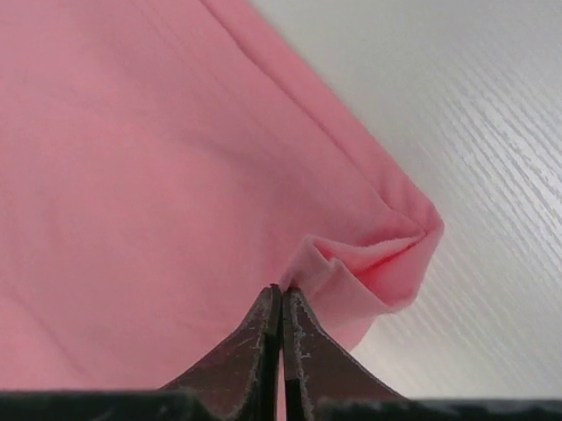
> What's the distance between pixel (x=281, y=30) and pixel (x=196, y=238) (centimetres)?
9.9cm.
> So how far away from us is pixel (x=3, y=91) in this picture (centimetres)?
24.5cm.
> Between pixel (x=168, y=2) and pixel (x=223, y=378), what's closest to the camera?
Pixel (x=223, y=378).
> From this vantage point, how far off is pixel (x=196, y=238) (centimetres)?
22.8cm.
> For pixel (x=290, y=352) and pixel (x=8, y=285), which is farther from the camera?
Pixel (x=8, y=285).
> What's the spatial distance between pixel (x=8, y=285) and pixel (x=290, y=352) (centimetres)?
21.7cm.
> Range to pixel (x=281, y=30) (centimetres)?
20.9cm.
